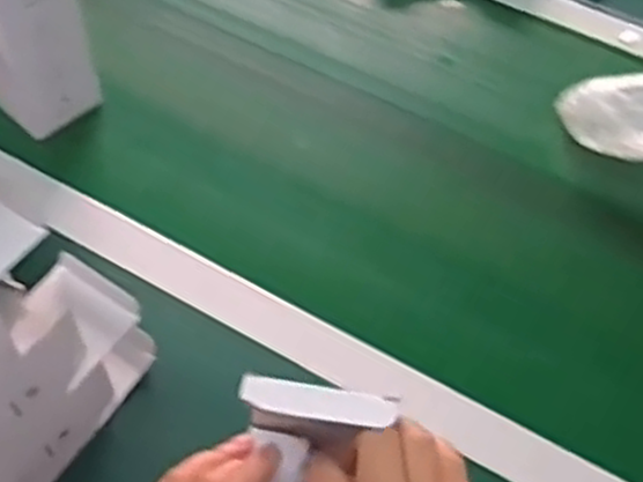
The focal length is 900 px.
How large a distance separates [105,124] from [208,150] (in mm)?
93

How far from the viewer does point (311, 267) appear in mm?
799

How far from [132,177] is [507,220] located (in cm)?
34.1

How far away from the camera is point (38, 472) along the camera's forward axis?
569 mm

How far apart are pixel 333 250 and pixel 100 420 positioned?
0.273 meters

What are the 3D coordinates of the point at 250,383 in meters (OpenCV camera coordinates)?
(-0.031, 0.062, 0.385)

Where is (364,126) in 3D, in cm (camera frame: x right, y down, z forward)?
(3.7, -9.8, 78.2)

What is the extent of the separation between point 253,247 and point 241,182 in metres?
0.059

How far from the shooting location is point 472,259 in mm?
816

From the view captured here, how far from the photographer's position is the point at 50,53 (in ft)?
2.374

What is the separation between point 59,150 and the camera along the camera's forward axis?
78.3 cm

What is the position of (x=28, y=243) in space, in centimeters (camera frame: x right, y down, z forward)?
(-14.8, 0.2, 45.0)

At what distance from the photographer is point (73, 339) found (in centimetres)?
53.0

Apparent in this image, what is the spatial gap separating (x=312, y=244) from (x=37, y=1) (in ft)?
0.981

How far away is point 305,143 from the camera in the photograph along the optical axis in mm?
782

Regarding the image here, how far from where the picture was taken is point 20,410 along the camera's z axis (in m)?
0.518

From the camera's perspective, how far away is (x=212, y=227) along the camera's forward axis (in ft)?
2.588
